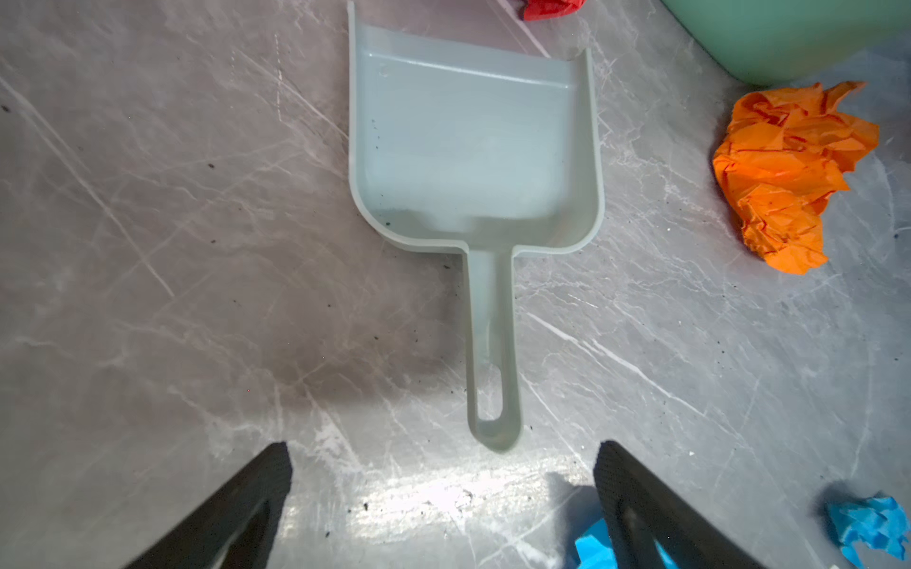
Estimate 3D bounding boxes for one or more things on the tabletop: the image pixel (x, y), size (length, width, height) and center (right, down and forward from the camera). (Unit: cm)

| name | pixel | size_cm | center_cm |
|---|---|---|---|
| gray dustpan | [490, 157] | [18.5, 13.6, 2.8] | [1.9, -3.4, 15.5] |

